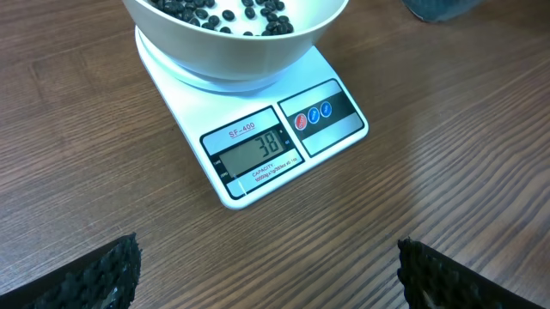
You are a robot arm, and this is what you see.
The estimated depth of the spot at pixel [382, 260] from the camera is 231 millimetres.
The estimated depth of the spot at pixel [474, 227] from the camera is 264 millimetres.
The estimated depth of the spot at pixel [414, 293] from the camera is 91 millimetres.
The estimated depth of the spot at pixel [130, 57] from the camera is 251 millimetres.
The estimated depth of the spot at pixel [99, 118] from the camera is 223 millimetres.
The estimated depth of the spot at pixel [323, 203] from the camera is 239 millimetres.
